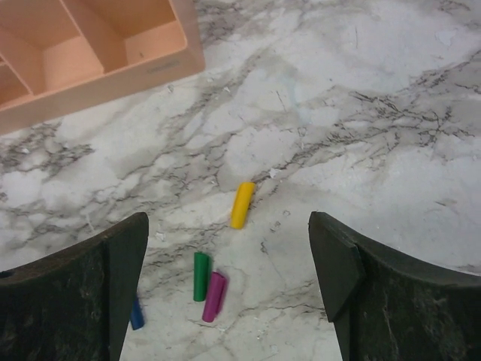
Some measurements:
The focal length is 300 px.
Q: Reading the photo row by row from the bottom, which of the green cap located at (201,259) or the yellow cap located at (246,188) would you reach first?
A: The green cap.
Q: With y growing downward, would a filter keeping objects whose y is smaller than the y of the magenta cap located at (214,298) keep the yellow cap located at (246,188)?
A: Yes.
